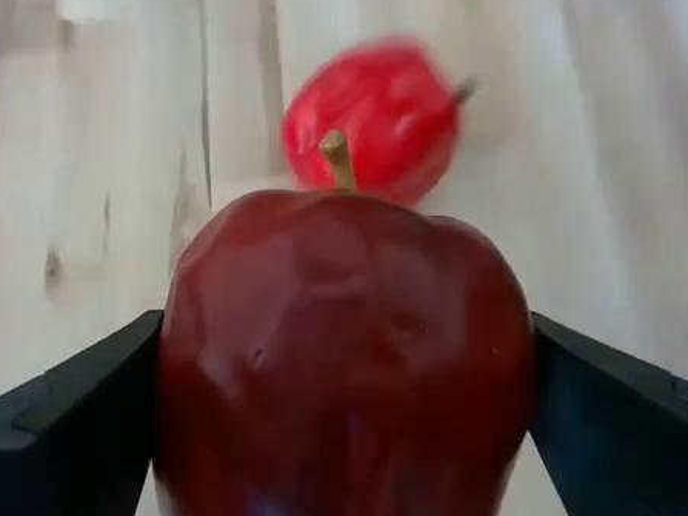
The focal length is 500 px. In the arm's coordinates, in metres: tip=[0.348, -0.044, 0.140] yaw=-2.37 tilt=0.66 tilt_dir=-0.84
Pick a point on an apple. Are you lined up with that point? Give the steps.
Apple: at (342, 351)
Spot straight below the gripper: (342, 333)
Gap right in the image ≈ -0.004 m
Gap up in the image ≈ -0.007 m
Image right, in the arm's axes = (cos(yaw), sin(yaw)) = (cos(-2.37), sin(-2.37)) = (-0.717, -0.697)
Image up, in the arm's axes = (-sin(yaw), cos(yaw)) = (0.697, -0.717)
Move = gap right · image right + gap up · image up = -0.004 · (-0.717, -0.697) + (-0.007) · (0.697, -0.717) = (-0.002, 0.008) m
Goal = tip + move = (0.348, -0.044) + (-0.002, 0.008) = (0.346, -0.036) m
Length of the move = √((-0.002)² + 0.008²) = 0.008 m
Lined up (within 0.02 m)? 0.008 < 0.02, so yes
